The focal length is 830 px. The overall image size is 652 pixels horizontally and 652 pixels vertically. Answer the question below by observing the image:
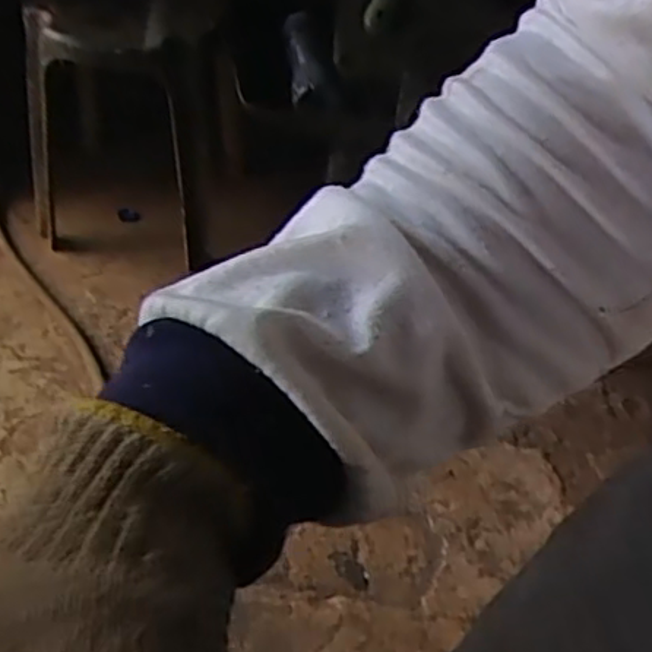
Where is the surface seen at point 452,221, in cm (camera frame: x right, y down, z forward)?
(3.6, -2.9, 23.4)

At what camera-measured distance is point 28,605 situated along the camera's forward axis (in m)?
0.173

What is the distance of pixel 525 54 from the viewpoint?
255 millimetres

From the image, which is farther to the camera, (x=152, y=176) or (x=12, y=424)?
(x=152, y=176)

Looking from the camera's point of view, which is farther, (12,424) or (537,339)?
(12,424)

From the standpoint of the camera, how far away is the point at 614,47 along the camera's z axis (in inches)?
9.34

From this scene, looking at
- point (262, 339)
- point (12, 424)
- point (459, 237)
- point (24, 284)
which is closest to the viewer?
point (262, 339)

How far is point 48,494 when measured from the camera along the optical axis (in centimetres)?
19.4

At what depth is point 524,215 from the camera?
0.234m

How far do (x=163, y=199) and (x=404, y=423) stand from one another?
1.195 metres

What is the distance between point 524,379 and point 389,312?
5.6cm

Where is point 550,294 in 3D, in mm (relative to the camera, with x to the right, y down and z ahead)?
(65, -9, 242)

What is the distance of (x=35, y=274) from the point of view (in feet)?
4.465

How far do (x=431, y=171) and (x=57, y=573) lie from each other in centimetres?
14.7

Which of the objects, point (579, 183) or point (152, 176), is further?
point (152, 176)

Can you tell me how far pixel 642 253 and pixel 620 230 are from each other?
1.1cm

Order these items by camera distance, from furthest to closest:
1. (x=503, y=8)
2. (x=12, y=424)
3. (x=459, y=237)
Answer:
(x=12, y=424), (x=503, y=8), (x=459, y=237)

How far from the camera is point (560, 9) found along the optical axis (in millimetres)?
255

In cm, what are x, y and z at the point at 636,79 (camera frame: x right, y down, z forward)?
(8.8, -7.0, 23.6)

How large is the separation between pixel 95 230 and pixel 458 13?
724 millimetres

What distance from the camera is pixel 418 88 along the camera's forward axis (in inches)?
40.26

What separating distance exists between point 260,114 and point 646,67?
101.4 centimetres

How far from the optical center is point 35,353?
126.3cm
